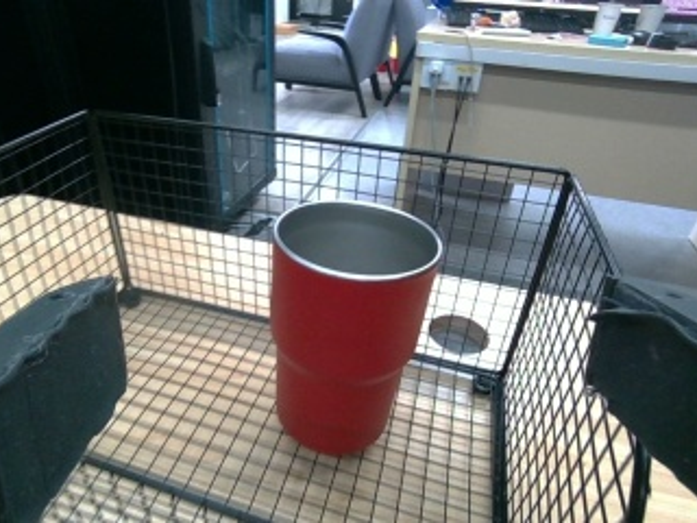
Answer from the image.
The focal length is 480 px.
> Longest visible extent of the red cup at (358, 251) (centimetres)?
About 14.9cm, I think.
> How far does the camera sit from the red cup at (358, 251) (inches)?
11.3in.
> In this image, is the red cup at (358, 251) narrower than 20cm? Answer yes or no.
Yes
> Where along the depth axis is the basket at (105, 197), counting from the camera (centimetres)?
Its depth is about 37.3cm.
